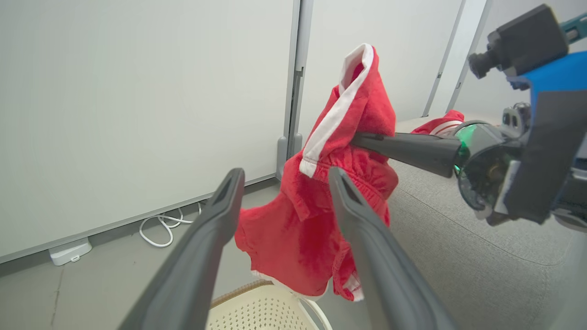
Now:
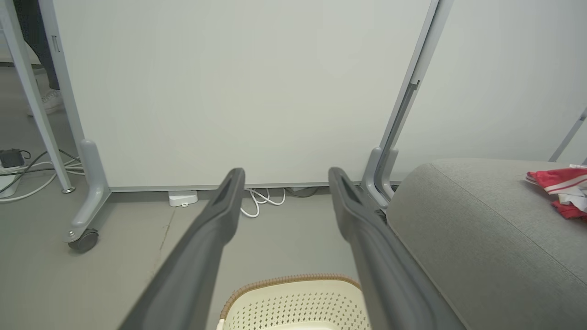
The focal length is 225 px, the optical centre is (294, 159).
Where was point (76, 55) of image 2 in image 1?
out of view
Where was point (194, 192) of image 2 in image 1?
[85, 240]
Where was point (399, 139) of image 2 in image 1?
[299, 124]
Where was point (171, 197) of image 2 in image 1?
[54, 255]
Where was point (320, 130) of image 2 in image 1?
[218, 134]
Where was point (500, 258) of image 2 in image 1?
[390, 216]
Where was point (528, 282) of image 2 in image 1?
[414, 230]
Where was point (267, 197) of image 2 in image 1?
[179, 218]
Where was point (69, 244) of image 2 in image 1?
out of view
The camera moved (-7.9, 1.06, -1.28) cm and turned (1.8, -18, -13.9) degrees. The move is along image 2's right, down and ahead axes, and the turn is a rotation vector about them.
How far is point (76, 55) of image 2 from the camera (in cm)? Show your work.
Same point in image 1: out of view, so can't triangulate
Estimated depth: about 51.0 cm
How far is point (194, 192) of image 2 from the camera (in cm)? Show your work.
Same point in image 1: (85, 240)
Lens distortion: too large to triangulate
Estimated depth: about 80.6 cm
